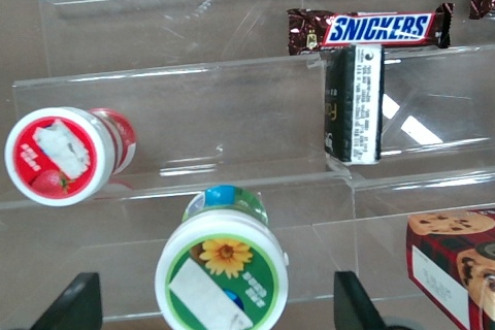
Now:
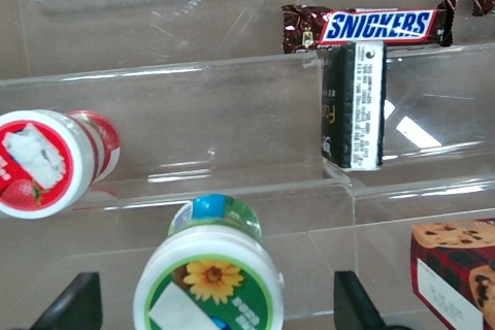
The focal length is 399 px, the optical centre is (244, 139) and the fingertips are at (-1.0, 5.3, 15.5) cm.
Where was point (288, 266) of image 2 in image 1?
[292, 252]
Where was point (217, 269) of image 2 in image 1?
[229, 247]
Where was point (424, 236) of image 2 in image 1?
[418, 225]
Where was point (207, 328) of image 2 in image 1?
[220, 299]
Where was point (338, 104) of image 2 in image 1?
[339, 103]
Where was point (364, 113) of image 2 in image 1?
[363, 111]
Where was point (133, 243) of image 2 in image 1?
[150, 230]
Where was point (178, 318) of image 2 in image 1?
[195, 290]
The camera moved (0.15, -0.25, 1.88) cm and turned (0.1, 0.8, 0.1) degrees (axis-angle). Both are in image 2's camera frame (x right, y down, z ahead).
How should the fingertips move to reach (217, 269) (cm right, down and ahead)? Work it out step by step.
In image 1: (229, 247)
Lens distortion: small
With the camera's turn undone = (229, 247) rotated by (-0.1, -0.8, -0.1) degrees = (224, 248)
Shift in y = 248 - 269 = -21 px
Pixels from centre = 248 - 139 = 109 px
Depth = (focal length · move down - pixels from centre · move ahead) / shift = (399 · (-0.25) - 109 · 1.88) / (-21) = (-99.75 - 204.92) / (-21) = -304.67 / (-21) = 14.5 cm
Right of the camera = (x - centre x) · depth / focal length = (217 - 244) · 14.5 / 399 = -1.0 cm
Down from the camera = (y - centre y) · depth / focal length = (269 - 139) · 14.5 / 399 = 4.7 cm
Offset = (right, down, depth) - fingertips = (-1.0, 4.7, 14.5) - (-1.0, 5.3, 15.5) = (0.0, -0.6, -1.0) cm
Is that point where the fingertips would close? yes
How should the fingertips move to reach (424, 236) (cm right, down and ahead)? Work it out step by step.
In image 1: (418, 225)
Lens distortion: small
With the camera's turn undone = (418, 225) rotated by (-0.1, -0.8, -0.1) degrees = (412, 225)
Shift in x = 412 - 424 = -12 px
Pixels from centre = 412 - 244 = 168 px
Depth = (focal length · move right - pixels from centre · move ahead) / shift = (399 · 0.15 - 168 · 1.88) / (-12) = (59.85 - 315.84) / (-12) = -255.99 / (-12) = 21.3 cm
Right of the camera = (x - centre x) · depth / focal length = (424 - 244) · 21.3 / 399 = 9.6 cm
Down from the camera = (y - centre y) · depth / focal length = (236 - 139) · 21.3 / 399 = 5.2 cm
Offset = (right, down, depth) - fingertips = (9.6, 5.2, 21.3) - (-1.0, 5.3, 15.5) = (10.6, -0.1, 5.8) cm
Is that point where the fingertips would close? no
